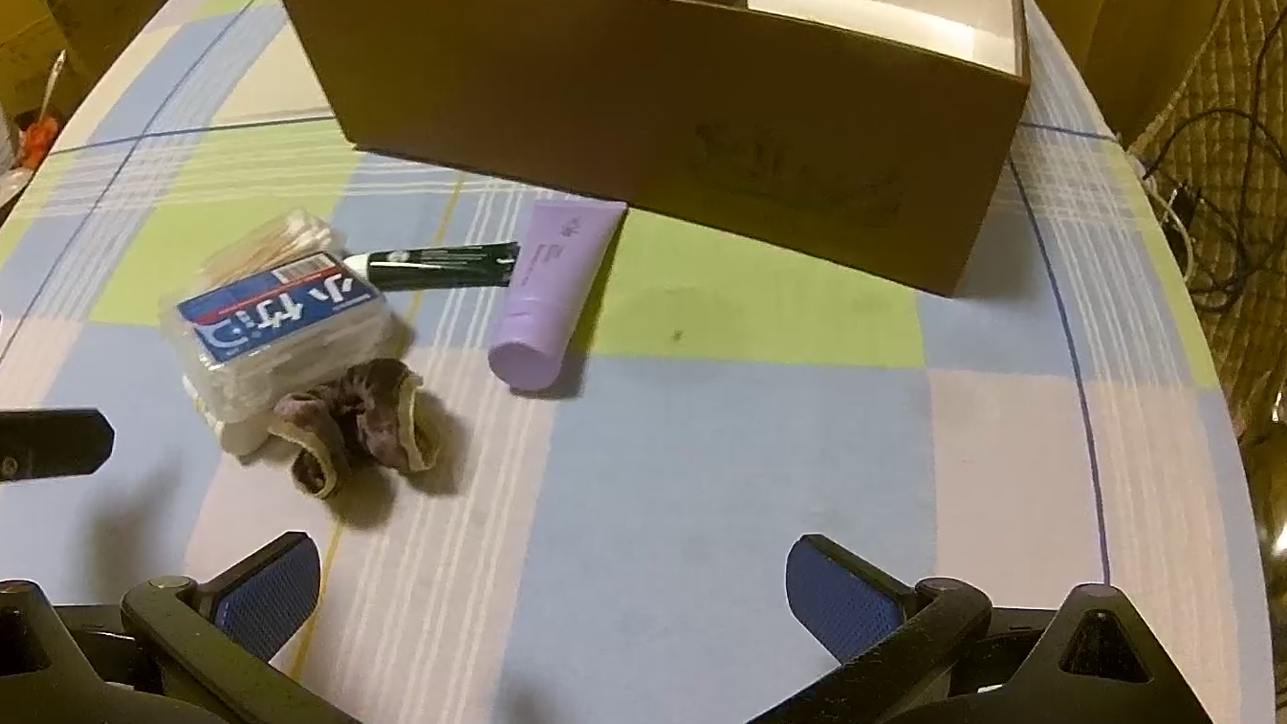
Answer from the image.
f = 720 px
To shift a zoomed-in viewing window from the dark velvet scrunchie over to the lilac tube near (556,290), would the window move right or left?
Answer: right
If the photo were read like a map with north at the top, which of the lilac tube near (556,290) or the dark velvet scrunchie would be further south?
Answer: the dark velvet scrunchie
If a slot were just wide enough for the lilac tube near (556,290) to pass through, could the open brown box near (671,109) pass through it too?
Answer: no
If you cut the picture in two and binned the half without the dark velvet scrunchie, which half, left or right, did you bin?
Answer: right
